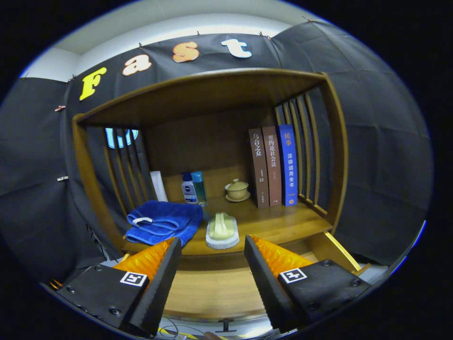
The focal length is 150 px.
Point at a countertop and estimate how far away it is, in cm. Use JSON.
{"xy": [279, 222], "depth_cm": 34.7}
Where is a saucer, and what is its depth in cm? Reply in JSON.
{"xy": [238, 199], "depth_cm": 51.0}
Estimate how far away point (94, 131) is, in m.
0.826
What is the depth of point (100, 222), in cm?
27.3
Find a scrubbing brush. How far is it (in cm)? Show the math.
Position in the image: (222, 230)
Endpoints: (206, 230), (238, 230)
Size in the image = 238 − 206 = 32 px
Actual size ≈ 7.0 cm
Depth = focal length × actual size / size in the image = 150 × 7.0 / 32 = 32.8 cm
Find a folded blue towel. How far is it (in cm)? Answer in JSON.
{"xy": [165, 224], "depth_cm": 34.1}
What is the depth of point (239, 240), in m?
0.310
